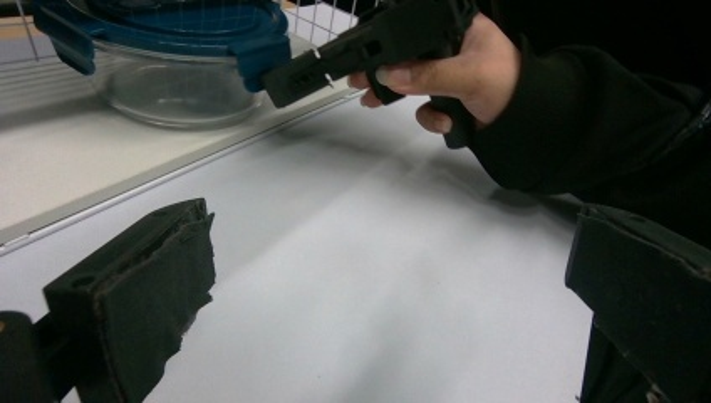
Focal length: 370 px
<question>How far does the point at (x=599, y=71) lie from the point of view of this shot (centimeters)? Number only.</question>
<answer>23.7</answer>
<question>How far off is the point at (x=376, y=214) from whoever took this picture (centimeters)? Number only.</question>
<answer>26.5</answer>
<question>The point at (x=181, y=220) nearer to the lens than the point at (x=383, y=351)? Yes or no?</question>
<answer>Yes</answer>
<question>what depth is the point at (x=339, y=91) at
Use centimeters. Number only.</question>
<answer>36.4</answer>
